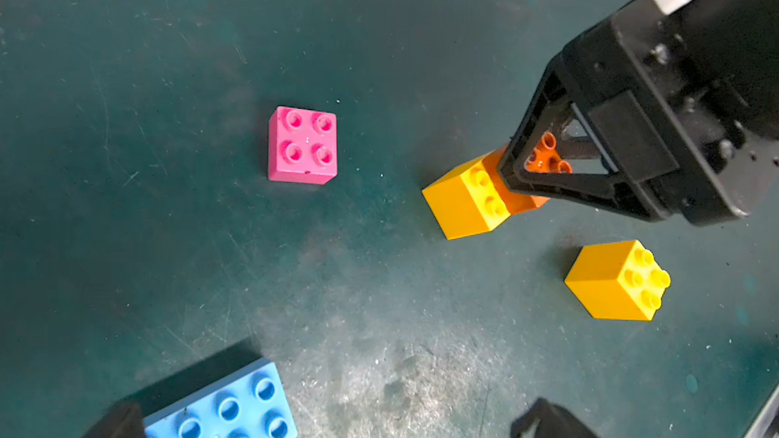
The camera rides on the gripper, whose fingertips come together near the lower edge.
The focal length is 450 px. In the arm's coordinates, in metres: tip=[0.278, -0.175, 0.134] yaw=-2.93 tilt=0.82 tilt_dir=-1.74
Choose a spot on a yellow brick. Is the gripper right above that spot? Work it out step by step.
Yellow brick: at (616, 279)
Going straight down, the gripper lands at: (248, 379)
Gap right in the picture ≈ 0.201 m
Gap up in the picture ≈ 0.043 m
Picture right, in the arm's axes = (cos(yaw), sin(yaw)) = (cos(-2.93), sin(-2.93)) = (-0.978, -0.210)
Picture up, in the arm's axes = (-sin(yaw), cos(yaw)) = (0.210, -0.978)
Move = gap right * picture right + gap up * picture up = 0.201 * (-0.978, -0.210) + 0.043 * (0.210, -0.978) = (-0.188, -0.084) m
Goal = tip + move = (0.278, -0.175) + (-0.188, -0.084) = (0.090, -0.259) m
Length of the move = sqrt((-0.188)^2 + (-0.084)^2) = 0.206 m
Lined up (within 0.02 m)? 0.206 >= 0.02, so no
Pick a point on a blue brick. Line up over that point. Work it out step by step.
Blue brick: at (232, 423)
Going straight down, the gripper lands at: (248, 379)
Gap right in the picture ≈ -0.007 m
Gap up in the picture ≈ -0.014 m
Picture right, in the arm's axes = (cos(yaw), sin(yaw)) = (cos(-2.93), sin(-2.93)) = (-0.978, -0.210)
Picture up, in the arm's axes = (-sin(yaw), cos(yaw)) = (0.210, -0.978)
Move = gap right * picture right + gap up * picture up = -0.007 * (-0.978, -0.210) + (-0.014) * (0.210, -0.978) = (0.004, 0.015) m
Goal = tip + move = (0.278, -0.175) + (0.004, 0.015) = (0.282, -0.160) m
Length of the move = sqrt(0.004^2 + 0.015^2) = 0.016 m
Lined up before the move (within 0.02 m)? 0.016 < 0.02, so yes
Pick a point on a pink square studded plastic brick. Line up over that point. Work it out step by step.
Pink square studded plastic brick: at (302, 130)
Going straight down, the gripper lands at: (248, 379)
Gap right in the picture ≈ 0.020 m
Gap up in the picture ≈ 0.106 m
Picture right, in the arm's axes = (cos(yaw), sin(yaw)) = (cos(-2.93), sin(-2.93)) = (-0.978, -0.210)
Picture up, in the arm's axes = (-sin(yaw), cos(yaw)) = (0.210, -0.978)
Move = gap right * picture right + gap up * picture up = 0.020 * (-0.978, -0.210) + 0.106 * (0.210, -0.978) = (0.003, -0.108) m
Goal = tip + move = (0.278, -0.175) + (0.003, -0.108) = (0.281, -0.283) m
Length of the move = sqrt(0.003^2 + (-0.108)^2) = 0.108 m
Lined up before the move (within 0.02 m)? 0.108 >= 0.02, so no
